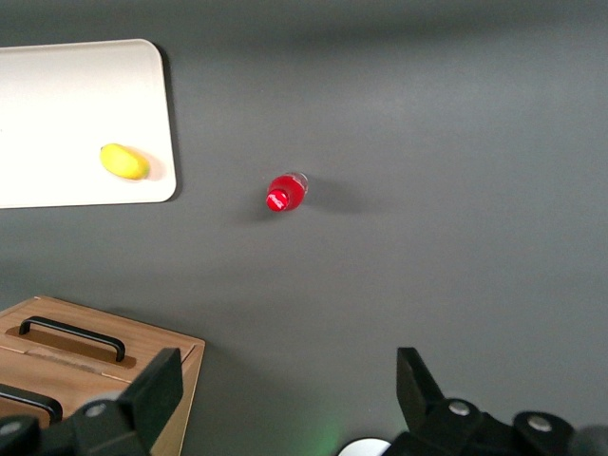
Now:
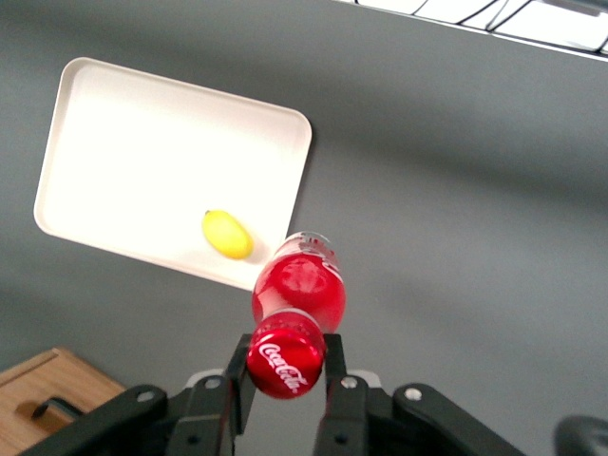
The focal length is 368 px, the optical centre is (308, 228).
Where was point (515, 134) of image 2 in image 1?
out of view
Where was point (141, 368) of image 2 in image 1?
[105, 291]
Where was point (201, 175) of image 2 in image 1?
[88, 120]
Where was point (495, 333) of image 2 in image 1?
[367, 174]
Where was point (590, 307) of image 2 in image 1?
[439, 126]
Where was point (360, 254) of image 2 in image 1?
[236, 143]
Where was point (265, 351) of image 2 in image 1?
moved
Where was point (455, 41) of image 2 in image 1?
out of view
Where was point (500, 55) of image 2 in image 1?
out of view
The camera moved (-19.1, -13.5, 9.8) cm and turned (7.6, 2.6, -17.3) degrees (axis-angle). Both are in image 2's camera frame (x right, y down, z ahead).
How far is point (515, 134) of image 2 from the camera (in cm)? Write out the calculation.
Same point in image 1: out of view, so can't triangulate
Estimated depth: about 51.3 cm
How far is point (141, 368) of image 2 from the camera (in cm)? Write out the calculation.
Same point in image 1: (105, 291)
Lens distortion: small
With the camera's turn undone = (105, 291) rotated by (-7.6, -2.6, 17.3) degrees = (61, 274)
Shift in y = 274 - 368 = -94 px
Pixels from centre = 274 - 228 = 46 px
Depth = (focal length * move down - pixels from centre * move ahead) / shift = (368 * (-13.5) - 46 * 9.8) / (-94) = (-4968 - 450.8) / (-94) = -5418.8 / (-94) = 57.6 cm
